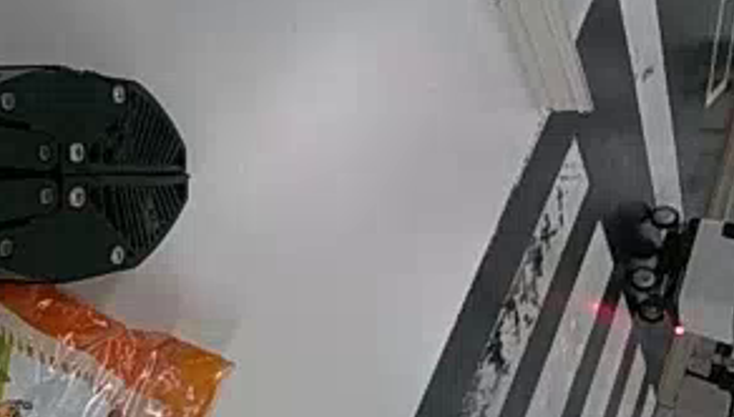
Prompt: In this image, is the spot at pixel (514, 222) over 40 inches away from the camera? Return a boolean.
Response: True

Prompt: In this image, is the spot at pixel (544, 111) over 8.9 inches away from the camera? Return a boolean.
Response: True

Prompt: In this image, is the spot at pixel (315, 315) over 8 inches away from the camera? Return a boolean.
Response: True

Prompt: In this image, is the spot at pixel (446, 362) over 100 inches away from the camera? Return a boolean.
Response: False

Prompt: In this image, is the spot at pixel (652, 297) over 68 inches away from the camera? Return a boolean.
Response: True

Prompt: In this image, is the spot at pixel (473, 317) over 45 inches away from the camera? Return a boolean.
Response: True

